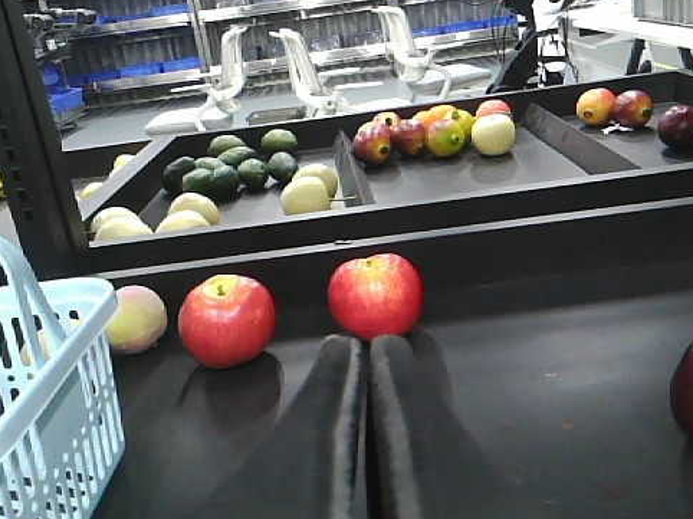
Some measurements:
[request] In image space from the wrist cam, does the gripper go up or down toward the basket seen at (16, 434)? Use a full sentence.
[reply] Seen from the hand camera, aiming at the basket seen at (16, 434) calls for a shift down.
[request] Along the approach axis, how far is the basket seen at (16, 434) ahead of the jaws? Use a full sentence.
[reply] The forward distance from the fingertips along the gripper's axis to the basket seen at (16, 434) is 23.5cm.
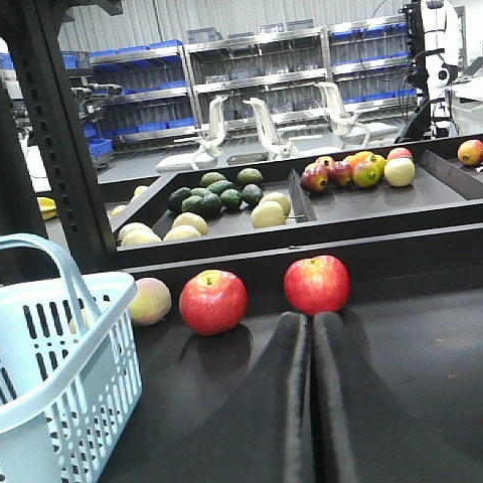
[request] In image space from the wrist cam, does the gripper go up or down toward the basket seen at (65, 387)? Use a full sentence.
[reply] Seen from the hand camera, aiming at the basket seen at (65, 387) calls for a shift down.
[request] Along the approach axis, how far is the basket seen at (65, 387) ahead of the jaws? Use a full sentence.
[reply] The forward distance from the fingertips along the gripper's axis to the basket seen at (65, 387) is 23.3cm.
